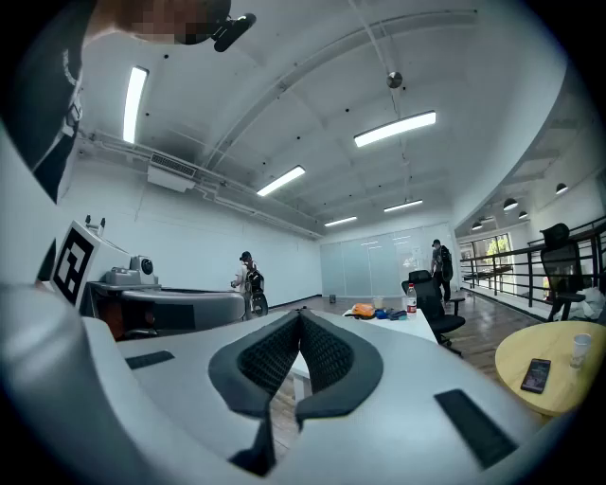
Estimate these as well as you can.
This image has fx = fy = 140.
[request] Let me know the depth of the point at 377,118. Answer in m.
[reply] 2.070
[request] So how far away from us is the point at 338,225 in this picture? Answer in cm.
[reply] 650.8
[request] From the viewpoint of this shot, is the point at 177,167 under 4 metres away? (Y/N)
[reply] Y
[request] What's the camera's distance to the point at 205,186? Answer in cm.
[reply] 287.1
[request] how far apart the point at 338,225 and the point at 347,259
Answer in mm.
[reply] 1612
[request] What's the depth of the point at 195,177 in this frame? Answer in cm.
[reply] 262.6
